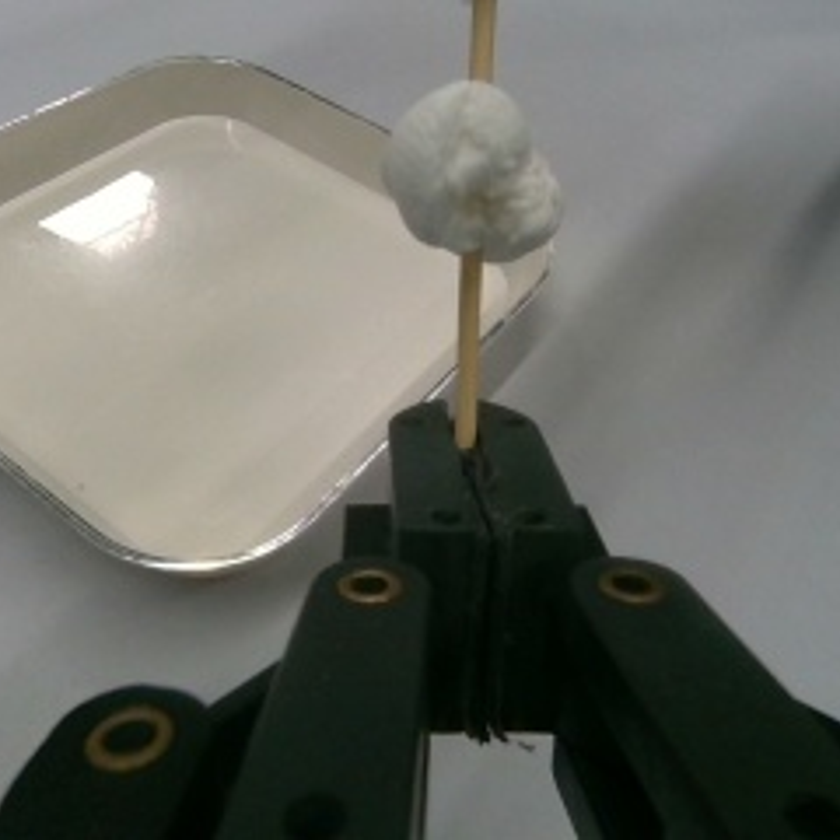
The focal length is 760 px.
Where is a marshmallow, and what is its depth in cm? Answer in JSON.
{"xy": [467, 180], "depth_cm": 9.0}
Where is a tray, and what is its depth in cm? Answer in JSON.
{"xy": [145, 285], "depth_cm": 20.4}
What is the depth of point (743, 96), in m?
0.316
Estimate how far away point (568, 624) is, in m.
0.072
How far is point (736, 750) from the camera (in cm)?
5.1
